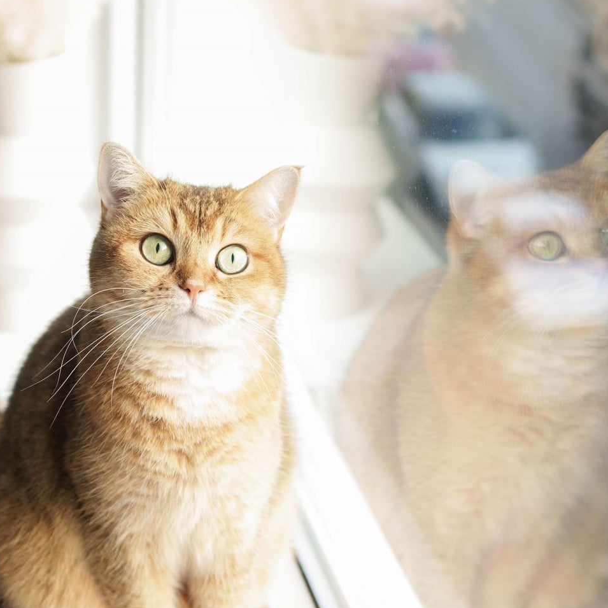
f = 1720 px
> Distance of the white ceramic vase located at [25, 195] relative to the ginger tabby cat located at [150, 436] (centimetres)?
51.4 cm.
> Which lies at the greater depth: the white ceramic vase located at [25, 195] or the ginger tabby cat located at [150, 436]?
The white ceramic vase.
> Find out if pixel [190, 20] is farther than 300 cm from the camera
Nope.
> how about pixel [526, 341], is it farther than 180 cm from the camera
Nope.
> Report the depth value at pixel [233, 521]. I need it in centimetres.
115.2 cm.
> I need the actual distance from pixel [111, 337] to pixel [526, 341], not the on-screen one. I need it in centimetres.
30.3 cm.
> Give the depth of pixel [111, 337] relative to the camera. I need it in centimetres.
112.3 cm.
> Kindly provide the distance between pixel [190, 20] and pixel [233, 521]. I need it in centimetres.
70.9 cm.
